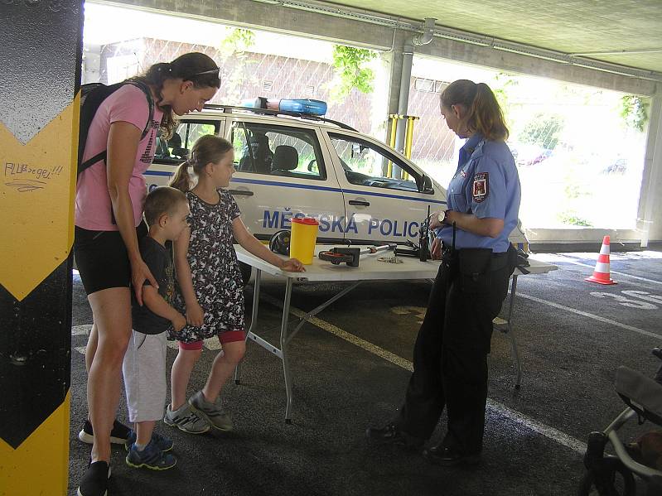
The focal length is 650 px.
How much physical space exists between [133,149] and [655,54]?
11.9 metres

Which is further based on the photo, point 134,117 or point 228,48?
point 228,48

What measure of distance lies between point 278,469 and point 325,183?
3.67 m

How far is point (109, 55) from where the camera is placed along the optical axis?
10674 millimetres

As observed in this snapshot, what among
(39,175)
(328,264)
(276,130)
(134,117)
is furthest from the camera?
(276,130)

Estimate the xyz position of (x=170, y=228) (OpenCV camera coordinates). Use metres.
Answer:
(-0.72, -0.09, 2.90)

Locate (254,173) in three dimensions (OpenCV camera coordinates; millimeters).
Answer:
(-730, -714, 6215)

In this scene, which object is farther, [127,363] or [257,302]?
[257,302]

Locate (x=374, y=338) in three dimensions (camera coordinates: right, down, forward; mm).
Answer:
(373, 781, 5613)

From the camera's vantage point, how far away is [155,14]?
26.7 ft

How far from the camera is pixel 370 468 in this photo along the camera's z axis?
10.9 ft

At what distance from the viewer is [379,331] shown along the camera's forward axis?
5836 mm

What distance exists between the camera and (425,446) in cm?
364

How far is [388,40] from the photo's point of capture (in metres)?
9.98

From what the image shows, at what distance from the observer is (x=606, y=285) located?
29.9 feet

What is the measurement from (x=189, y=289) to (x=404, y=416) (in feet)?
4.59

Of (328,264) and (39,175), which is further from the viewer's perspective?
(328,264)

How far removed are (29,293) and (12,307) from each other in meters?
0.05

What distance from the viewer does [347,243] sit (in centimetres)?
630

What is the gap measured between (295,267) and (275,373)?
3.92 feet

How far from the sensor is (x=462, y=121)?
3.29 m

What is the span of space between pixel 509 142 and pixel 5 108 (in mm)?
12775

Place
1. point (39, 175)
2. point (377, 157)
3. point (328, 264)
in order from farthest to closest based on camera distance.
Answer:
1. point (377, 157)
2. point (328, 264)
3. point (39, 175)
